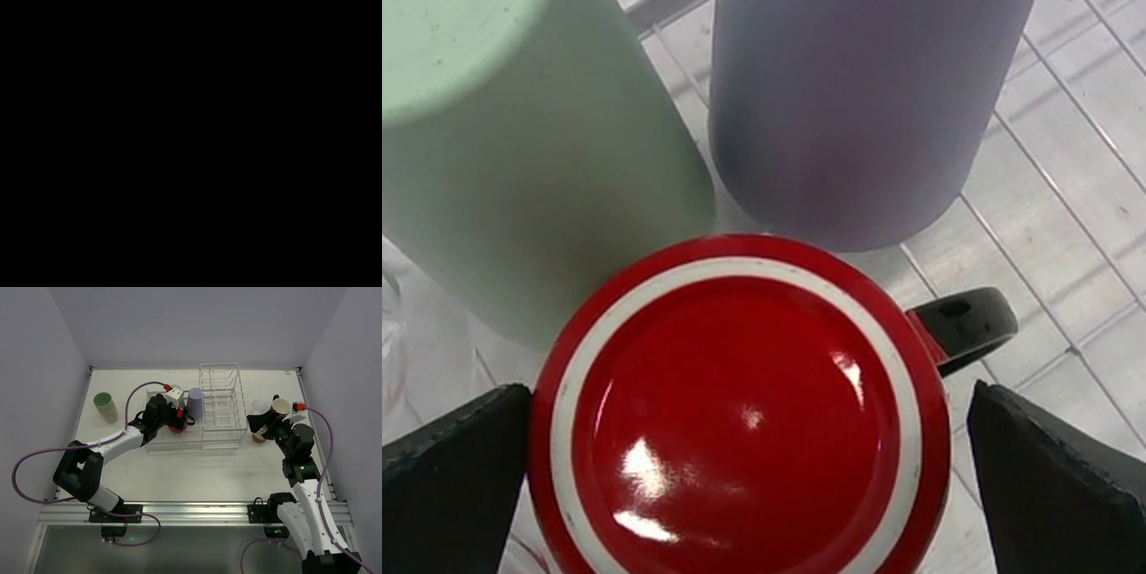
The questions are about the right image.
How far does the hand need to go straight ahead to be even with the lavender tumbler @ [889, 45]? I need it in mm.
About 50 mm
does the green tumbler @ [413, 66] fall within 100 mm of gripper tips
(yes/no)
Yes
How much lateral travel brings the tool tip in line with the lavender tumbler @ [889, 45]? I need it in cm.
Right 2.8 cm
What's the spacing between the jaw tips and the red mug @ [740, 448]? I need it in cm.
About 1.2 cm
